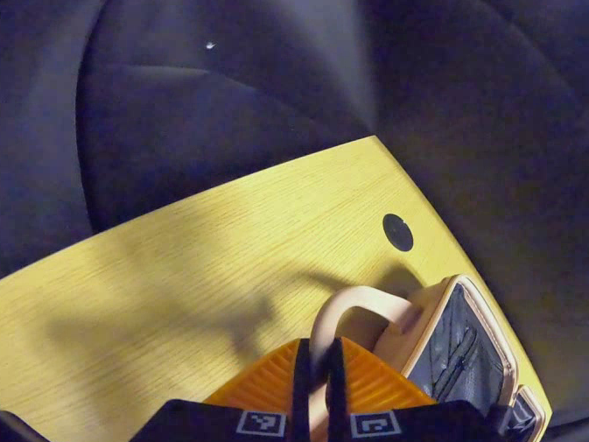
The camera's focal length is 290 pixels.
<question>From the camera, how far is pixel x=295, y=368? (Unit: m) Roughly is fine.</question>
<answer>0.10 metres.</answer>
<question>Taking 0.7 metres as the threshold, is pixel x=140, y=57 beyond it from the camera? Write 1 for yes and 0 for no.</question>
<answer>0</answer>
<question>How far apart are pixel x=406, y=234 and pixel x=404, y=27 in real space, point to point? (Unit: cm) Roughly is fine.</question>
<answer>30 centimetres.</answer>
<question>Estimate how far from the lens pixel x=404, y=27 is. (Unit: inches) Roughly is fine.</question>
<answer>10 inches.</answer>
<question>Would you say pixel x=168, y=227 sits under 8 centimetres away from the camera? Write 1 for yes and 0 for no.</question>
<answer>0</answer>
